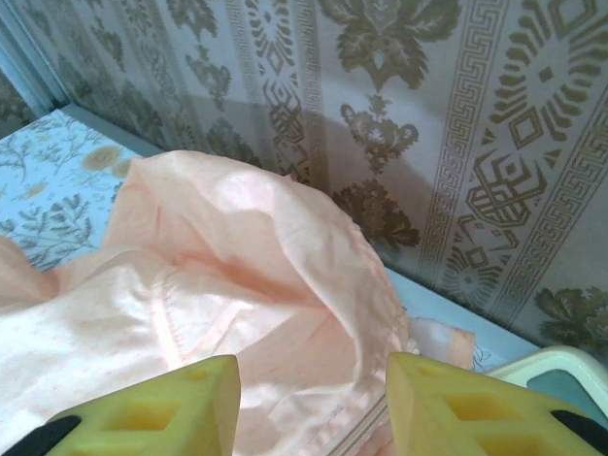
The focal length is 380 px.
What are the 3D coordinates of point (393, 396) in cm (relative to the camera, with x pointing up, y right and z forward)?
(-3.8, 2.0, 8.5)

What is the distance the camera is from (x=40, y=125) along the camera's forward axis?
448 millimetres

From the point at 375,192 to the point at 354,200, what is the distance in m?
0.02

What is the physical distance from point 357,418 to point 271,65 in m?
0.20

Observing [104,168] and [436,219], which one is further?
[104,168]

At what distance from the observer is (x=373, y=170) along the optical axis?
0.755ft

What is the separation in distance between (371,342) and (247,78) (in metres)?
0.19

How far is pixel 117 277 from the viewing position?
18.3cm

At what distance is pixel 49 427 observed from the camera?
0.06m

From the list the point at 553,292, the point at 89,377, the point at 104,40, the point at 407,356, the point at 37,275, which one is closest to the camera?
the point at 407,356

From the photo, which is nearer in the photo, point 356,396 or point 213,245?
point 356,396

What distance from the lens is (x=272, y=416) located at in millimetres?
136

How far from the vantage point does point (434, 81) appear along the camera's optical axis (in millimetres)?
167

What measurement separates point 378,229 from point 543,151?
123 millimetres

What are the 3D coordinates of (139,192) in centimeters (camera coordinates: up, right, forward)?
(2.4, -11.3, 26.1)

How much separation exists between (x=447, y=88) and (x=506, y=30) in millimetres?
33

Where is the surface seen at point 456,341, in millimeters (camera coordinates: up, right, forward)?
(-48, 64, 158)

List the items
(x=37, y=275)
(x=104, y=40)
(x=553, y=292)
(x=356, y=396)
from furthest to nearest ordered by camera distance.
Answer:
(x=104, y=40)
(x=37, y=275)
(x=553, y=292)
(x=356, y=396)

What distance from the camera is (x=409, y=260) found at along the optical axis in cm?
26.5

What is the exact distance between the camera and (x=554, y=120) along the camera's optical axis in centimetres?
14.5

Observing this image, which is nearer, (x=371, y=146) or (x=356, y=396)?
(x=356, y=396)

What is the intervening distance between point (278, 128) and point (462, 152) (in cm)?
13.0

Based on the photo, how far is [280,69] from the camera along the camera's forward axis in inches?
8.86
